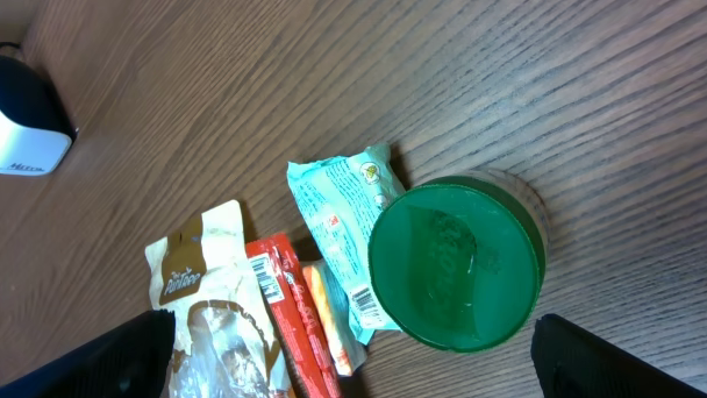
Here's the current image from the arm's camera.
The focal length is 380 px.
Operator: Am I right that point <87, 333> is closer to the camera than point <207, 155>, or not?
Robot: nope
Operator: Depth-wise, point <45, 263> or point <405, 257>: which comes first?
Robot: point <405, 257>
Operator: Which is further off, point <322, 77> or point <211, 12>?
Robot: point <211, 12>
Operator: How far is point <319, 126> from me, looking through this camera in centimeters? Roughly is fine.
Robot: about 26 cm
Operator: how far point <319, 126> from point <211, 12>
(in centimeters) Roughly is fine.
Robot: about 14 cm
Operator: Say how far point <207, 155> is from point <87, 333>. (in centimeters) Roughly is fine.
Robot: about 32 cm
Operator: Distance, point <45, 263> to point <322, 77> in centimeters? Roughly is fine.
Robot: about 48 cm
